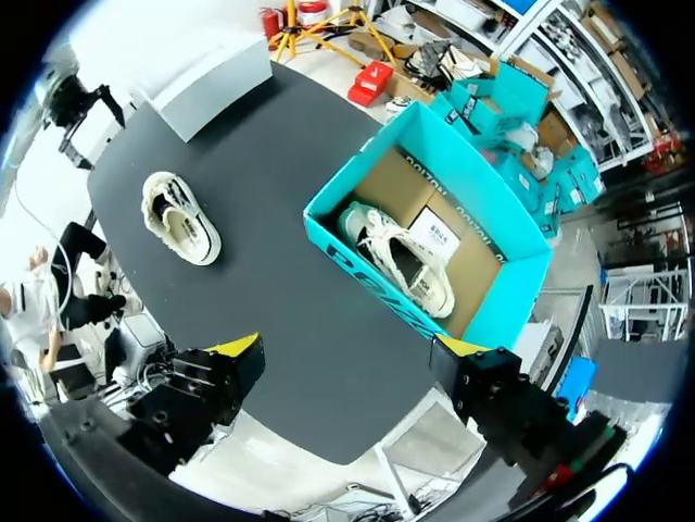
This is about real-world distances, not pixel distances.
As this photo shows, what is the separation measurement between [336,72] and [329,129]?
4.657 ft

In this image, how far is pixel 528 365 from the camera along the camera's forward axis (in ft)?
3.16

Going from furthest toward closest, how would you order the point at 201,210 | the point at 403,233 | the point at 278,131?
the point at 278,131
the point at 201,210
the point at 403,233

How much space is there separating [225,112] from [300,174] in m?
0.28

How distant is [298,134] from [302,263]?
28.3 centimetres

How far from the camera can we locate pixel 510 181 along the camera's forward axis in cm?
116.4

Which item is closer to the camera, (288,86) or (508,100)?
(288,86)

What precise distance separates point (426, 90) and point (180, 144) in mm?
1635

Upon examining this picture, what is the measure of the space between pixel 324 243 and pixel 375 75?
1.44m

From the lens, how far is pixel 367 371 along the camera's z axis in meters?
0.41

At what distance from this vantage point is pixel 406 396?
1.380 feet

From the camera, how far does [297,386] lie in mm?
392

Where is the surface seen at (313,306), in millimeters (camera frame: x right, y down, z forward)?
(-66, 87, 412)

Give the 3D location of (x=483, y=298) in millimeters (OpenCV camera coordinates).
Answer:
(312, 92, 457)

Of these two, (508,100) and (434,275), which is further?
(508,100)

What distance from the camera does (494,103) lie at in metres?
1.09

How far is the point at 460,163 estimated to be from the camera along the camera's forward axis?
366mm

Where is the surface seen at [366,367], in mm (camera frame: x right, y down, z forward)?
(35, 213, 415)

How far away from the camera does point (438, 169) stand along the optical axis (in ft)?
1.37

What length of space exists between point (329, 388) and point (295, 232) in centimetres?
31.4

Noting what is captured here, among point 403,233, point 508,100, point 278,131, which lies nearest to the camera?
point 403,233

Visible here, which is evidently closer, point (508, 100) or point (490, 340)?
point (490, 340)

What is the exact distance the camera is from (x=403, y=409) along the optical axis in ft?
1.37
